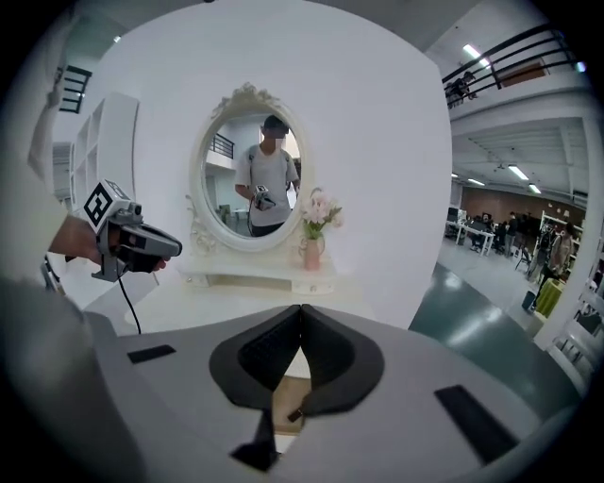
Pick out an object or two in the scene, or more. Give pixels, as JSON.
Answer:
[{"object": "drawer", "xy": [283, 391]}, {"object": "tube", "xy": [295, 413]}]

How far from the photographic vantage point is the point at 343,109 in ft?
1.42

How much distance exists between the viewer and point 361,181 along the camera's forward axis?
521mm

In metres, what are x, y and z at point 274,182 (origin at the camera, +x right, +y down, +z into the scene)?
(-0.117, -0.231, 0.550)

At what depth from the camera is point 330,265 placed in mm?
586

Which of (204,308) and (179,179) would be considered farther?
(179,179)

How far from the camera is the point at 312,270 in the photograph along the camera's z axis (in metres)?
0.55

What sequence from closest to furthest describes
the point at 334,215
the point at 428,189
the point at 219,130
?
the point at 334,215, the point at 219,130, the point at 428,189

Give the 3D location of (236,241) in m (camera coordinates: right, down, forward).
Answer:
(-0.294, 0.012, 0.597)

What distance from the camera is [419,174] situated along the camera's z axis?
1.691 feet

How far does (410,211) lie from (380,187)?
0.20m

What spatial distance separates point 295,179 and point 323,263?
1.190ft

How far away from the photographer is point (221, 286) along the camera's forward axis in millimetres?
575

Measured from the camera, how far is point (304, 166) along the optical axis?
1.637ft

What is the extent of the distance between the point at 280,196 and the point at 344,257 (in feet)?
1.24

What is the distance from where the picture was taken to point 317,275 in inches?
20.72

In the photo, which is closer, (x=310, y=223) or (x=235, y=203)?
(x=310, y=223)

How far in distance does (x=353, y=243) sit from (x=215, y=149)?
2.381 feet
